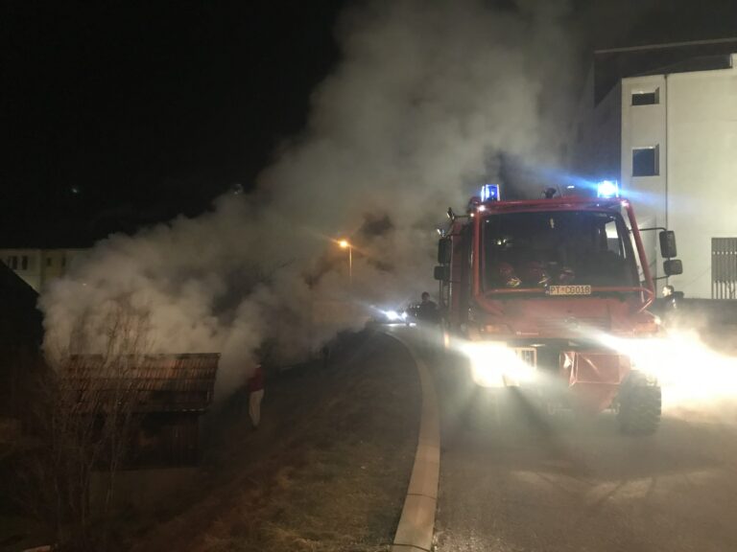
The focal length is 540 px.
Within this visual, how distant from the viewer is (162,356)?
1193cm

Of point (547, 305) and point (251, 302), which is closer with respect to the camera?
point (547, 305)

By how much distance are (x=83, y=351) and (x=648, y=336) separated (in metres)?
10.4

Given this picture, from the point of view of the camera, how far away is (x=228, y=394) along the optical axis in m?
15.9

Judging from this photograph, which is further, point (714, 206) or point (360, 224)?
point (714, 206)

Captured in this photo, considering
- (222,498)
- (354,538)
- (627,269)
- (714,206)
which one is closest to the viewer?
(354,538)

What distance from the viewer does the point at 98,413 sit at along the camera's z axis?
9688 millimetres

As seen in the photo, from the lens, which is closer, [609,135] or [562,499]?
[562,499]

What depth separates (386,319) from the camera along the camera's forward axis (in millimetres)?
21891

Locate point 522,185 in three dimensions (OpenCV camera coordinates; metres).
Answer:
(4.79, -2.82, 16.75)

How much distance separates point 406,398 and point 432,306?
666 centimetres

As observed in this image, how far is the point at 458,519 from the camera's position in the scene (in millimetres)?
3672

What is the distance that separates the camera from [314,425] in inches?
269

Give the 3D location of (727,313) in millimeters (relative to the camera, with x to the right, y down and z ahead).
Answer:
(9132, 963, 13672)

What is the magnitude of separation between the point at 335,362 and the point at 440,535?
50.6 ft

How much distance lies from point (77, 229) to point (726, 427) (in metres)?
49.0

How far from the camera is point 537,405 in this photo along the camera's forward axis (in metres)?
6.37

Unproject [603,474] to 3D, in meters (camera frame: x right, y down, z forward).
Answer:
(1.95, 1.66, 4.47)

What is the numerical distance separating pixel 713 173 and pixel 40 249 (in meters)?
44.7

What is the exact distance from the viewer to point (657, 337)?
555cm

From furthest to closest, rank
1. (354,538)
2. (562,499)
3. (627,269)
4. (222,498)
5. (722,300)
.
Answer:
(722,300), (627,269), (222,498), (562,499), (354,538)

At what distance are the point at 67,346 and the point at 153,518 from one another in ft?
18.4

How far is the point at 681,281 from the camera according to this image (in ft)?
56.5
